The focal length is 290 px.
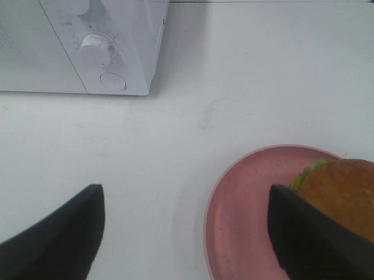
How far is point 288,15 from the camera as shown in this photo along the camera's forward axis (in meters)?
0.537

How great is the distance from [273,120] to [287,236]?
1.074 ft

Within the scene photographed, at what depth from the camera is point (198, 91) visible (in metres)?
0.450

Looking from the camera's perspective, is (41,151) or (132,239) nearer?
(132,239)

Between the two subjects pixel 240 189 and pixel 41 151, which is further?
pixel 41 151

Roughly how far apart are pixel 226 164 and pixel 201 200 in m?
0.059

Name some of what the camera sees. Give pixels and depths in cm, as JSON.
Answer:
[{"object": "burger", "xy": [342, 193], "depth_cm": 25.3}, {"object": "pink plate", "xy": [245, 216], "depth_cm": 33.9}]

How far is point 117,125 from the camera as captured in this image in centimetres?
42.4

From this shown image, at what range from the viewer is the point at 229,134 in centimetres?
40.5

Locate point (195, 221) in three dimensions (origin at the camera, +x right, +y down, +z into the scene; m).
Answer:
(0.011, 0.108, 0.341)

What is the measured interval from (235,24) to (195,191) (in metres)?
0.327

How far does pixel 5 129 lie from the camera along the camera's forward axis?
0.430 m

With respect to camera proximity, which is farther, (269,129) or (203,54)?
(203,54)

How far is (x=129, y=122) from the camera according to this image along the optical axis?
1.395ft

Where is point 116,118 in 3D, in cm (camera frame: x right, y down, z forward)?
(-10.4, -1.5, 43.1)

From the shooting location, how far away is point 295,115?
41.7cm

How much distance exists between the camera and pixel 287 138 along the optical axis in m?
0.397

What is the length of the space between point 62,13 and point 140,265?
28.6cm
